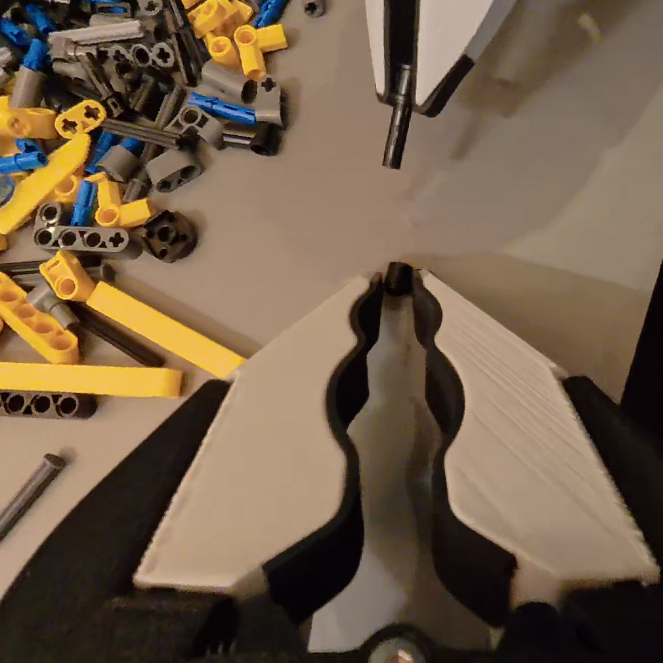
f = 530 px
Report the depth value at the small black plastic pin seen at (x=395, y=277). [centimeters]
15
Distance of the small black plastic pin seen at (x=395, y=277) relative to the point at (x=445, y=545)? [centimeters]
9
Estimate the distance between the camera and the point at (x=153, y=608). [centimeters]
6
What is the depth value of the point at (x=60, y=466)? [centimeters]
16
